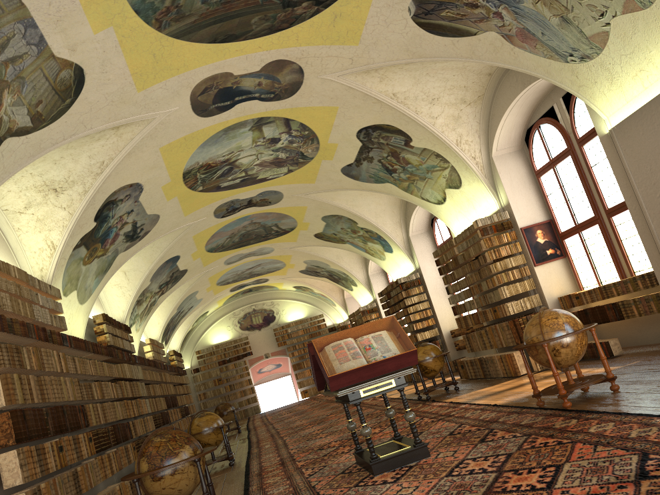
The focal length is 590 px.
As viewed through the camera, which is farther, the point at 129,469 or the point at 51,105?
the point at 129,469

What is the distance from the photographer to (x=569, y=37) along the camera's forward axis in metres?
9.79

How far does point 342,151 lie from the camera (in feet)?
54.1

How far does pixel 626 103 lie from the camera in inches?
388

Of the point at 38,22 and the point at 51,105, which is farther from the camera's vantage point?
the point at 51,105

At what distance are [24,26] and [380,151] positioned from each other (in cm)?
1005

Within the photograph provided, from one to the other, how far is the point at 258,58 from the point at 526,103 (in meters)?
6.26

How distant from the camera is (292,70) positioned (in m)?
12.1

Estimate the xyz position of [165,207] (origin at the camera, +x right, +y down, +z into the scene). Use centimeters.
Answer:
(-460, -111, 1657)

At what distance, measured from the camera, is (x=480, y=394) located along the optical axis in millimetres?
12769

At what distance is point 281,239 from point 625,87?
17857mm

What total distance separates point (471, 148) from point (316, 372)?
8.12 m

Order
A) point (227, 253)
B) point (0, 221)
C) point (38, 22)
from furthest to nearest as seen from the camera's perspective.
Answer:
point (227, 253) → point (0, 221) → point (38, 22)

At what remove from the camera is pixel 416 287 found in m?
22.9

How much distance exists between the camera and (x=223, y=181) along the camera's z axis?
17.2 metres

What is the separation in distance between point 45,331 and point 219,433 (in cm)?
493

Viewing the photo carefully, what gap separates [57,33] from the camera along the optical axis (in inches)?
320

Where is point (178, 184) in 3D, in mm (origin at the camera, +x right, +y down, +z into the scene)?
(-4004, -1665, 15644)

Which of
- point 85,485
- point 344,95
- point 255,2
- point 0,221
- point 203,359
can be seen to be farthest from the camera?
point 203,359

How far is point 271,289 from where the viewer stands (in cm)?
3899

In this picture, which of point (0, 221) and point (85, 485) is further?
point (0, 221)

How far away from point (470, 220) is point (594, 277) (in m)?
4.03

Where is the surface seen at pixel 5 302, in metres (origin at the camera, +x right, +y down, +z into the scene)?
(-5.20, 0.88, 9.43)
